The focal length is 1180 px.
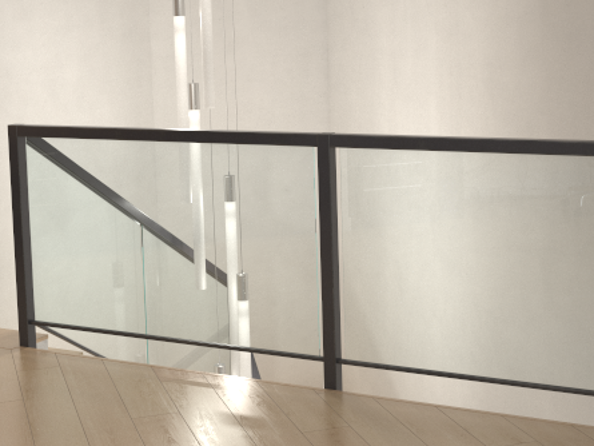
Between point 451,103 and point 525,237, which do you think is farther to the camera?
point 451,103

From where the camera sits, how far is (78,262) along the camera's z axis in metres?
5.20

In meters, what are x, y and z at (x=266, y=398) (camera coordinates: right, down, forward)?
(-0.12, 0.67, 4.61)

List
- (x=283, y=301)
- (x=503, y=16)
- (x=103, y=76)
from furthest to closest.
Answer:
(x=103, y=76), (x=503, y=16), (x=283, y=301)

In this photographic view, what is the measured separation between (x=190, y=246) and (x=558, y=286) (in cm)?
154

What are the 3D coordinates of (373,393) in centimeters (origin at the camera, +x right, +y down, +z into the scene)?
(49, 110, 782)

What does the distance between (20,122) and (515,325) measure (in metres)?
3.46

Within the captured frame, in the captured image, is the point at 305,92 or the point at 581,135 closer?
the point at 581,135

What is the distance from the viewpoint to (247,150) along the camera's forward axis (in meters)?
4.70

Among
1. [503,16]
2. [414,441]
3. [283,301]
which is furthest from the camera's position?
[503,16]

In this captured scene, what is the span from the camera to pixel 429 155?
171 inches

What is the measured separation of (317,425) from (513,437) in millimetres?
692

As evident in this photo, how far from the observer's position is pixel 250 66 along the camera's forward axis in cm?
795

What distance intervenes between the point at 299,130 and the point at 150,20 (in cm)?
128

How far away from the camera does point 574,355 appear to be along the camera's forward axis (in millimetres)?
4222

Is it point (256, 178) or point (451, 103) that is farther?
point (451, 103)

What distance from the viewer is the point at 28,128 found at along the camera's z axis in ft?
17.0

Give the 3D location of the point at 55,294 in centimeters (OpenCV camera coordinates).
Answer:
(-107, 31, 529)

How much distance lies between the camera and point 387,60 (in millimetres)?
7037

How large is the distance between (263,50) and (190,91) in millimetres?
1821

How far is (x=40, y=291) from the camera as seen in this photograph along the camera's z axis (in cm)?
533

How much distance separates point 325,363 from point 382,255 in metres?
0.51

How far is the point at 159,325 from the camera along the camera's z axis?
16.6 feet
